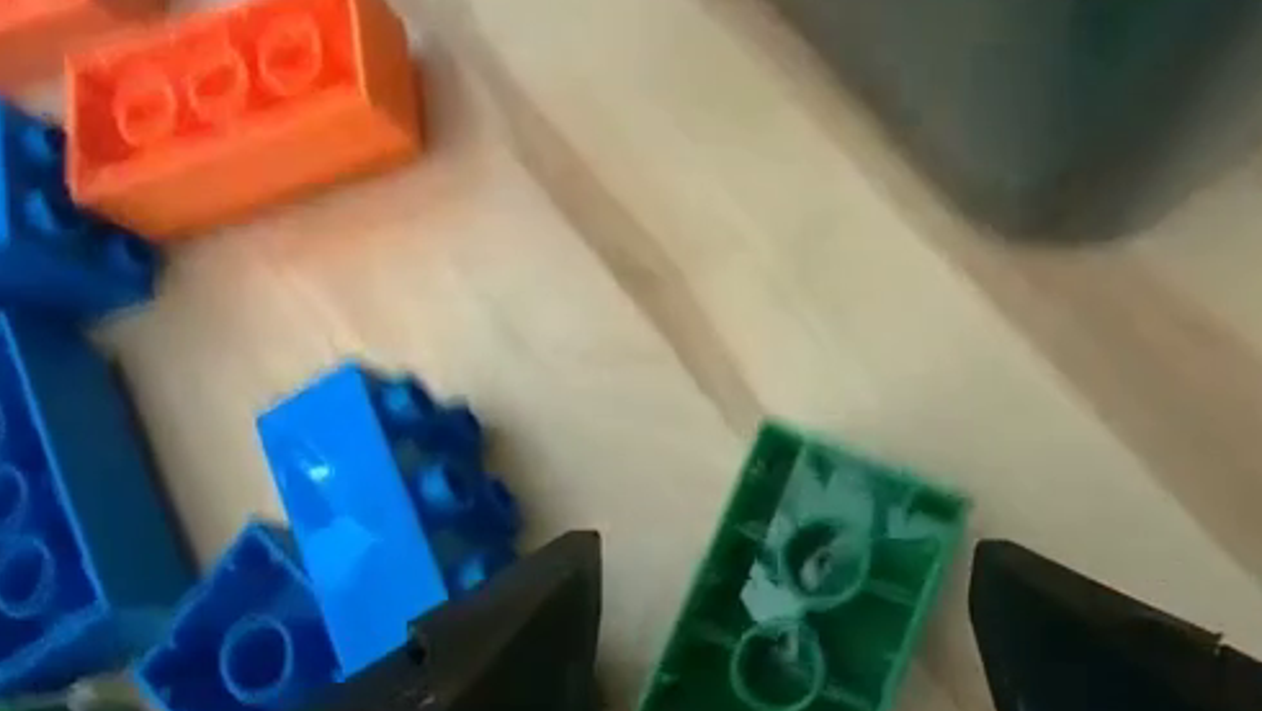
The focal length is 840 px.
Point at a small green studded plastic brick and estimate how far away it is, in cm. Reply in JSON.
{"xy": [828, 557], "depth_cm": 12.4}
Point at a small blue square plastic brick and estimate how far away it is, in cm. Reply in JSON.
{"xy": [9, 243], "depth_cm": 15.2}
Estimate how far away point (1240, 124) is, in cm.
11.9
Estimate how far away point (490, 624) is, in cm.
7.8
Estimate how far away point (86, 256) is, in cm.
16.5
